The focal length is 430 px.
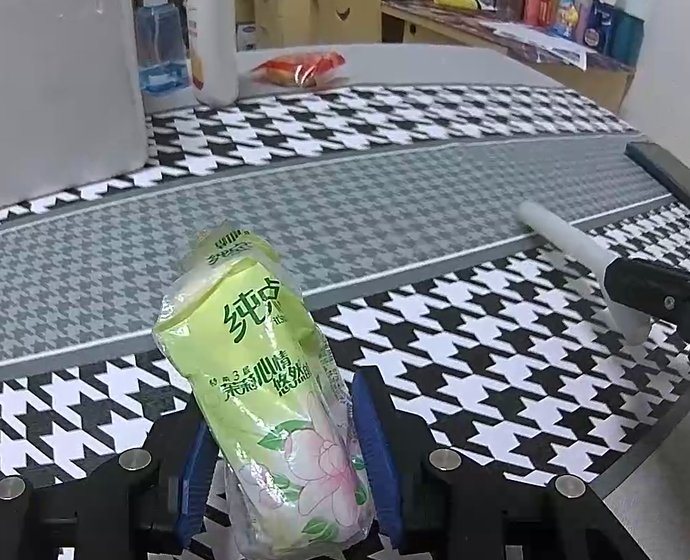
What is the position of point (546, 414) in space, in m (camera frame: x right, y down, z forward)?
(0.081, 0.053, 0.152)

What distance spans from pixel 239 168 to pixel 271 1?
1781 millimetres

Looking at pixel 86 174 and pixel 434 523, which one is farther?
pixel 86 174

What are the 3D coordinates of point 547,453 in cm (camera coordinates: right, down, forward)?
(7.8, 6.5, 14.0)

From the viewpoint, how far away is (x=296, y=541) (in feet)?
0.26

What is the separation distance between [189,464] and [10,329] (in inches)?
5.61

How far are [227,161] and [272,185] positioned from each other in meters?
0.04

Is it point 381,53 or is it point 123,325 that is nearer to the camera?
point 123,325

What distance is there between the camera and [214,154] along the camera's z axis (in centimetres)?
27.0

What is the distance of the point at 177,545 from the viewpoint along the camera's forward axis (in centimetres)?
6.2

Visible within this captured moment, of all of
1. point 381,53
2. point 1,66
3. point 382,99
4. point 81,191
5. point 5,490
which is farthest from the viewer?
point 381,53

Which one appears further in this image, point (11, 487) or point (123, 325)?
point (123, 325)

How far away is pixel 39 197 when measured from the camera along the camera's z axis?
0.22m

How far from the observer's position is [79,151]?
0.22 m

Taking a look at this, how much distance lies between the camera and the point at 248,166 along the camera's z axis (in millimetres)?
261

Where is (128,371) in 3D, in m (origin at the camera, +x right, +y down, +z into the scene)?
(-0.082, 0.036, 0.148)

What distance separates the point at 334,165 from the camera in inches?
10.64

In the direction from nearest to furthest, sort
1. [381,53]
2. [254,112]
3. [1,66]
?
[1,66], [254,112], [381,53]

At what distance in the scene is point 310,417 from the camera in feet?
0.30

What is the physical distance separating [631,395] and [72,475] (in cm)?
22.8

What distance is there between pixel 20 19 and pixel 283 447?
9.51 inches

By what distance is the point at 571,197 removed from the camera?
27.4cm

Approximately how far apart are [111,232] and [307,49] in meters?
0.39
